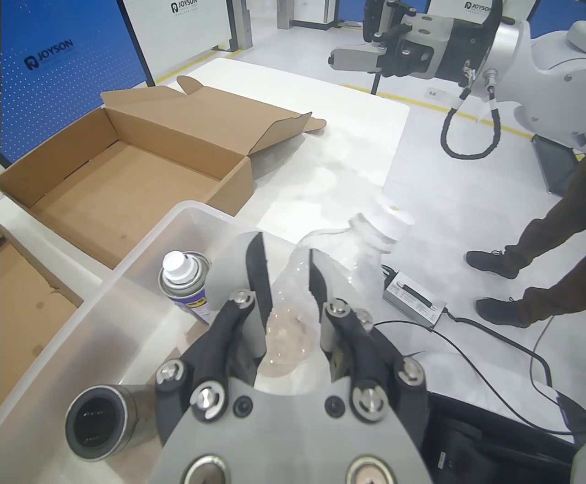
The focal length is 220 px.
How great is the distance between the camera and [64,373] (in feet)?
0.533

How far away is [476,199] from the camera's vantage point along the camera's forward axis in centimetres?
138.5

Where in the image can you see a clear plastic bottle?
(366, 257)

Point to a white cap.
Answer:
(383,223)

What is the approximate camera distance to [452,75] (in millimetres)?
216

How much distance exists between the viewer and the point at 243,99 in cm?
51.3

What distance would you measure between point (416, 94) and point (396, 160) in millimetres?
1292

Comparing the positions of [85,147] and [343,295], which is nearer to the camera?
[343,295]

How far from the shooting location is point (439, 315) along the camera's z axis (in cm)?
91.1

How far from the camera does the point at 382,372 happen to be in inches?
2.71

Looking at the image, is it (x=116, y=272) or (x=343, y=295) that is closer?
(x=343, y=295)

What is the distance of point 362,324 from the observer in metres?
0.086

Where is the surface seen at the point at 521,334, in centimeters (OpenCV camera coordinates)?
(105.4, 37.5, 91.1)

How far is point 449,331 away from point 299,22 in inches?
195.96

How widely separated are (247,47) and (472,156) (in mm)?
3804

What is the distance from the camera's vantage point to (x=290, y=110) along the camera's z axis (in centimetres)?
50.3

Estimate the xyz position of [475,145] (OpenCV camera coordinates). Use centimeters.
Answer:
(155.4, -89.0, 173.0)

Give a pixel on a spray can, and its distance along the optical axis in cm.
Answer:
(182, 279), 15.8 cm

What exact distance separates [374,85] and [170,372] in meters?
2.635

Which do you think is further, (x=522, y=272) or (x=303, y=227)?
(x=522, y=272)
